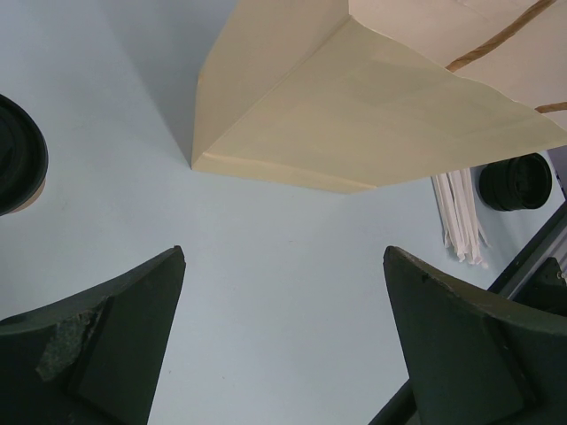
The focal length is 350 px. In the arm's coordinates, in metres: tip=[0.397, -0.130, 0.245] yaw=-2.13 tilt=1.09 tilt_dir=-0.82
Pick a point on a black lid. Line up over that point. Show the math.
Black lid: at (22, 143)
Spot straight below the gripper: (189, 257)
Gap right in the image ~ -0.126 m
Gap up in the image ~ 0.072 m
Image right, in the arm's axes = (cos(yaw), sin(yaw)) = (cos(-2.13), sin(-2.13)) = (-0.531, -0.848)
Image up, in the arm's axes = (-sin(yaw), cos(yaw)) = (0.848, -0.531)
Move = gap right * image right + gap up * image up = -0.126 * (-0.531, -0.848) + 0.072 * (0.848, -0.531) = (0.128, 0.069) m
New position = tip + move = (0.397, -0.130) + (0.128, 0.069) = (0.525, -0.061) m
Length of the move = sqrt(0.128**2 + 0.069**2) = 0.145 m
Lined up to begin with (within 0.02 m)? 0.145 >= 0.02, so no
